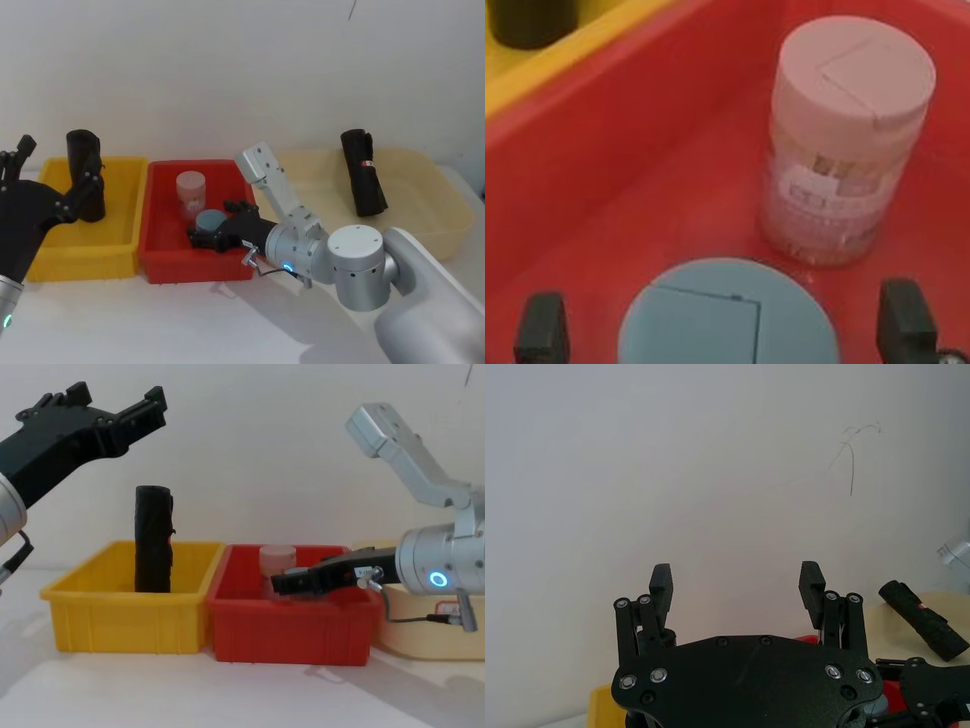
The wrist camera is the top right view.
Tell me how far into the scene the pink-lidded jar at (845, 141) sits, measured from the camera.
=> 8.9 in
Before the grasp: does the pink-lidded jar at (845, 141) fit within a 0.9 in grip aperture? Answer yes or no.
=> no
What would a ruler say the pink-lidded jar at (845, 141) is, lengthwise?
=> 3.5 in
